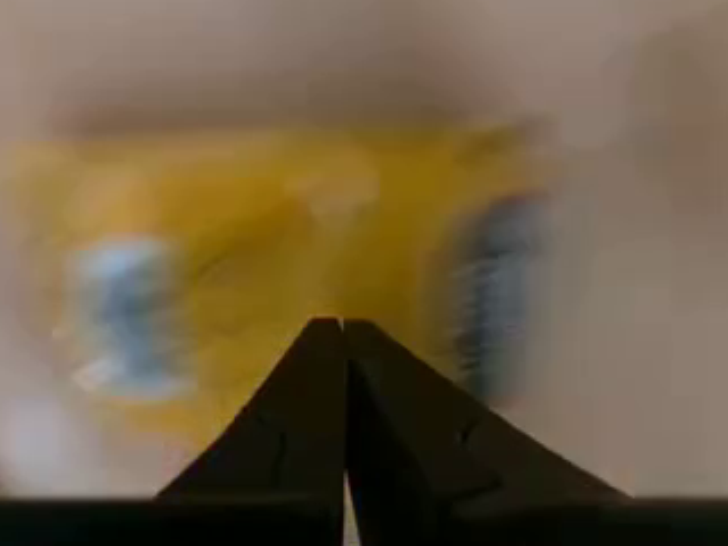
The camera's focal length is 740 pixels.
Give an estimate of the distance between the yellow tea packet at pixel column 224, row 278 and point column 44, row 46. A rough figure will do. Answer in a sentence. Measured in 3D, the distance from the yellow tea packet at pixel column 224, row 278 to point column 44, row 46 is 4 centimeters.
For the log: distance between point column 201, row 26 and point column 583, row 46? A rough figure will do. Answer in a sentence. The estimated distance from point column 583, row 46 to point column 201, row 26 is 5 centimeters.
Can you tell how far point column 44, row 46 is from the camera? A rough figure will do. Answer in a sentence. Point column 44, row 46 lies at roughly 10 centimeters from the camera.
i need the depth for the yellow tea packet at pixel column 224, row 278
A rough figure will do. Answer in a sentence. The scene depth at the yellow tea packet at pixel column 224, row 278 is 11 centimeters.
